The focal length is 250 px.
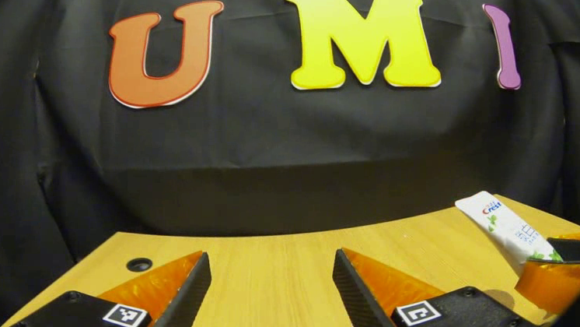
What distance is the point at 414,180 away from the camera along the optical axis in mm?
506

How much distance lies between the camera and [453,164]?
1.694 feet

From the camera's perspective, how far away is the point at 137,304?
7.8 centimetres

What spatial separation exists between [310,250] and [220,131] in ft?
0.989

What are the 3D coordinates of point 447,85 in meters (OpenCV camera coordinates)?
(0.367, -0.198, 0.464)

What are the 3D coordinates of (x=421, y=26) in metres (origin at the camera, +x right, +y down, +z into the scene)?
(0.318, -0.360, 0.443)

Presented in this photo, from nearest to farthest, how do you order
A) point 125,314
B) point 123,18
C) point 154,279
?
point 125,314
point 154,279
point 123,18

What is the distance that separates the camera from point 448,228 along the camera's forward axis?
1.406 ft

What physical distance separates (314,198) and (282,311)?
268 mm

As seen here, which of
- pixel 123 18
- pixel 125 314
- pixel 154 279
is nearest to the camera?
pixel 125 314

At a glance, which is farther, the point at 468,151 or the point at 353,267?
the point at 468,151

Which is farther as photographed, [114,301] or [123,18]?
[123,18]

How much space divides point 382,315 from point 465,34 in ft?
2.336

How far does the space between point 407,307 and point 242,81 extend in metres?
0.472

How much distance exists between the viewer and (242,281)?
1.081 ft

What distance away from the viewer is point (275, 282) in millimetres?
328

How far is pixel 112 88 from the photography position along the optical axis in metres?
0.420

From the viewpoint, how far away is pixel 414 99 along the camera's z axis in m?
0.469

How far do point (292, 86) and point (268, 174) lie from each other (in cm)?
19.9

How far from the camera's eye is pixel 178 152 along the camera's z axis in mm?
451

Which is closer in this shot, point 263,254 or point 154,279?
point 154,279

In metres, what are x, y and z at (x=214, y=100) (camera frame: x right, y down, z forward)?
(-0.146, -0.137, 0.451)

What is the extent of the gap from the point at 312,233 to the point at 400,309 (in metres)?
0.426
